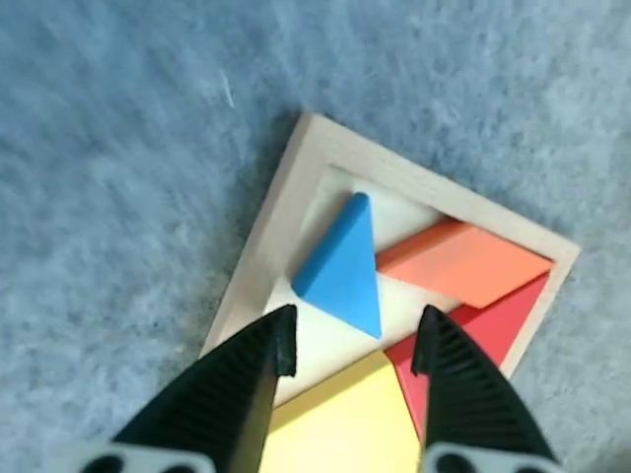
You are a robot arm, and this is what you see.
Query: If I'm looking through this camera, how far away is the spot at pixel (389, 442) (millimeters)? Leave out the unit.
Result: 161
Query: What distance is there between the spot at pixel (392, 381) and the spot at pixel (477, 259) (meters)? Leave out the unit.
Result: 0.050
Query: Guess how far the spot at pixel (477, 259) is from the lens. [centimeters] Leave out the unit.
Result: 14.8
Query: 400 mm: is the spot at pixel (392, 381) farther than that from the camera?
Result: nope
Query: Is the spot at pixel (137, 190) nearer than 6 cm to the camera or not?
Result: nope
